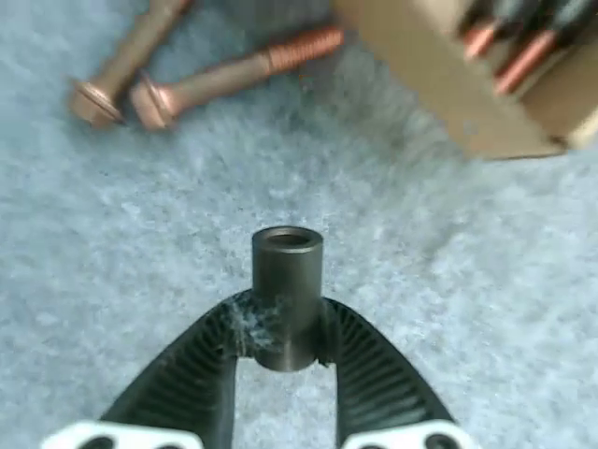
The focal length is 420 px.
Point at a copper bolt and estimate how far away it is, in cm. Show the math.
Pixel: (159, 103)
Endpoints: (135, 108), (325, 54)
Apparent span = sqrt((325 - 135)**2 + (108 - 54)**2) = 198 px
Actual span ~ 7.0 cm
Depth = focal length * actual span / apparent span = 420 * 7.0 / 198 = 14.8 cm
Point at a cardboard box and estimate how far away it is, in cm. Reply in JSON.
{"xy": [548, 119], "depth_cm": 13.2}
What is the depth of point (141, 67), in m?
0.146
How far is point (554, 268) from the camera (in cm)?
17.7
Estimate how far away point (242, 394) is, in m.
0.170
